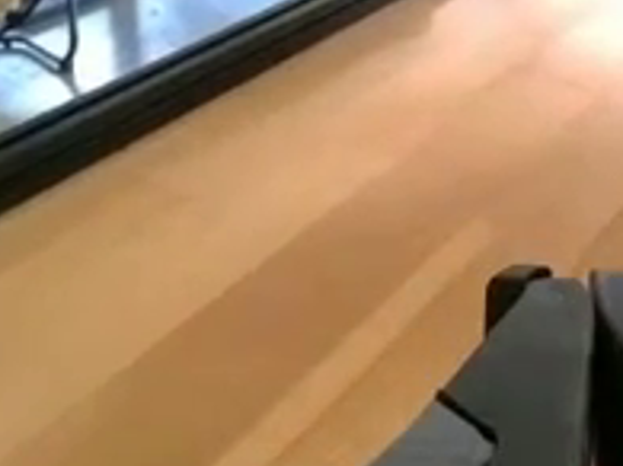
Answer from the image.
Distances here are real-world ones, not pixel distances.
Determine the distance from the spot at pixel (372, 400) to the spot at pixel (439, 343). The distance is about 0.034 metres.
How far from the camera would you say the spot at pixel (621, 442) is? The depth is 0.075 metres.
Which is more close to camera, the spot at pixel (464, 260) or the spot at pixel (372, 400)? The spot at pixel (372, 400) is closest.
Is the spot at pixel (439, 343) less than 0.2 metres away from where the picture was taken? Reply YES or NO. NO
